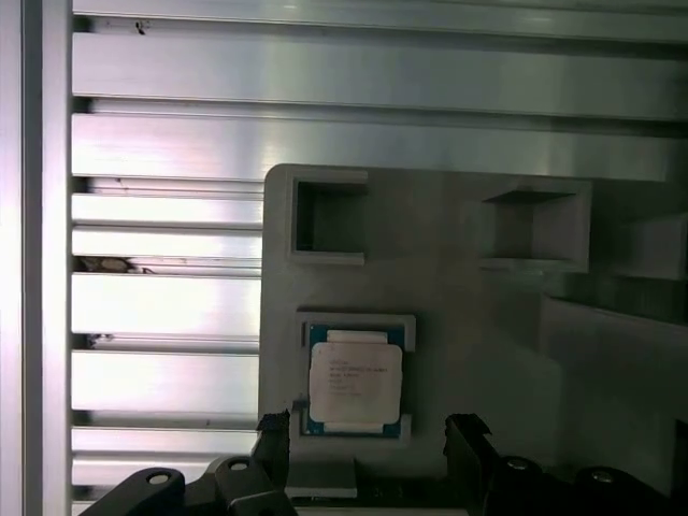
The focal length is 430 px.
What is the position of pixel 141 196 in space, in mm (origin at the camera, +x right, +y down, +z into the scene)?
(-102, -34, 214)

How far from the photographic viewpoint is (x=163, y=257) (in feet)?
0.708

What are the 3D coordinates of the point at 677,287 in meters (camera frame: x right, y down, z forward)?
(0.173, 0.013, 0.218)

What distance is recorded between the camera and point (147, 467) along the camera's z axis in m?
0.220

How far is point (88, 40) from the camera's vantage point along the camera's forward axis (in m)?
0.208

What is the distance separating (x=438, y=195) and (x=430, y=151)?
0.024m

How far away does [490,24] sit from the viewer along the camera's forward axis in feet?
0.704

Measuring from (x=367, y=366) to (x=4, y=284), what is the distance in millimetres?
186

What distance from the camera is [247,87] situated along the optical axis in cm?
21.2

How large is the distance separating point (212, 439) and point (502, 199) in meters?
0.189

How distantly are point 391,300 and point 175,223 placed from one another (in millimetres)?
116

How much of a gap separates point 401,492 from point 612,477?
0.123 meters

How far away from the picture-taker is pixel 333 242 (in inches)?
8.26

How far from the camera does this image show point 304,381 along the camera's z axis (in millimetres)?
211

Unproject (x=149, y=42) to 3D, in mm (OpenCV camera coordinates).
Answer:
(-96, -110, 209)

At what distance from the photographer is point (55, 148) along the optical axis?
210 millimetres

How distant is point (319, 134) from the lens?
0.699 feet

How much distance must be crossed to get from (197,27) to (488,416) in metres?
0.246
